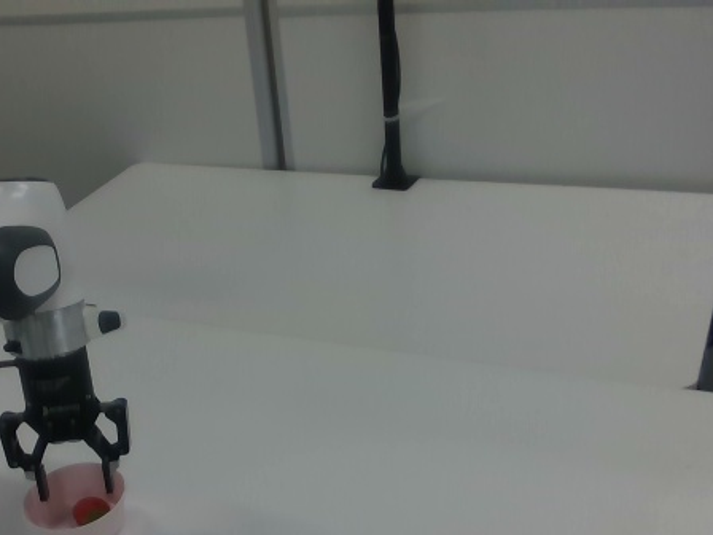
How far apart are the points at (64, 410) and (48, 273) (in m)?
0.177
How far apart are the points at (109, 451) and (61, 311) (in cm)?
17.2
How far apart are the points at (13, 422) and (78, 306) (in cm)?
15.5
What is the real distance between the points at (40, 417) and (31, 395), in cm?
3.8
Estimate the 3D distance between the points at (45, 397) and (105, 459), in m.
0.103
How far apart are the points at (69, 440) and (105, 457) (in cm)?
4.5
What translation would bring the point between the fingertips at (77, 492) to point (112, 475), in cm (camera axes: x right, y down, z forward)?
4.2, -2.1, -1.3
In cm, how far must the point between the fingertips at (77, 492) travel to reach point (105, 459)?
6.0
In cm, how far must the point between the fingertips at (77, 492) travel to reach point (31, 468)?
6.1
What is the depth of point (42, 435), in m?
1.056
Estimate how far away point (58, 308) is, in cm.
99.3
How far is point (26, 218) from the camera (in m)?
0.944
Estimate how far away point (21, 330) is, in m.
0.994
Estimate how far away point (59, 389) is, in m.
1.020
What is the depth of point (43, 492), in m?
1.087
